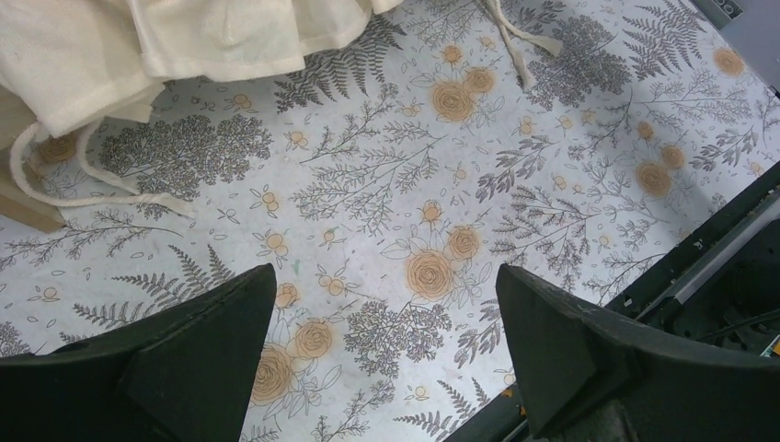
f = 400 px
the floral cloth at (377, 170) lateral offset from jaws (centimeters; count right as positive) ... -1.1
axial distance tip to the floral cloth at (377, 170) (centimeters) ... 17.8
